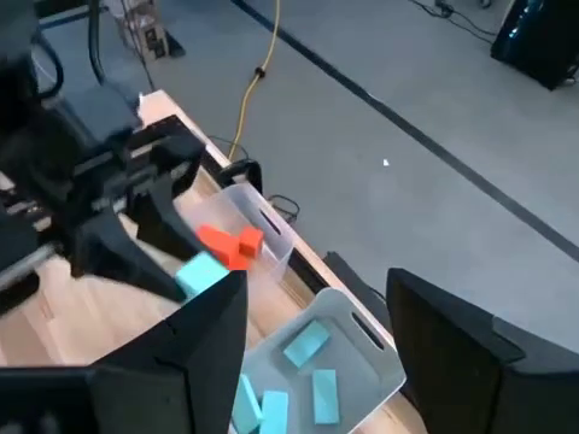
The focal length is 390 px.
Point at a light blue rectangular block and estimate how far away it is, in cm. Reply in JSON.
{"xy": [275, 398], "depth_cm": 45.3}
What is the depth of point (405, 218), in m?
1.79
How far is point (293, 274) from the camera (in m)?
0.59
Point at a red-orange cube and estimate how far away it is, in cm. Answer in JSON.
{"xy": [251, 235], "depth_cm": 58.6}
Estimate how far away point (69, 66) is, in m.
2.29
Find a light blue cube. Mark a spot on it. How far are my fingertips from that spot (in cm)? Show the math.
Where the fingertips would meet: at (322, 284), depth ≈ 10.9 cm
Light blue cube: at (203, 270), depth ≈ 28.9 cm
Ahead = object depth - fingertip depth = 28.9 - 10.9 = 18.0 cm
Right of the fingertips ≈ -7.1 cm
Down from the fingertips ≈ 2.0 cm
Distance = √(ahead² + right² + down²) = √(18.0² + (-7.1)² + 2.0²) = 19.5 cm
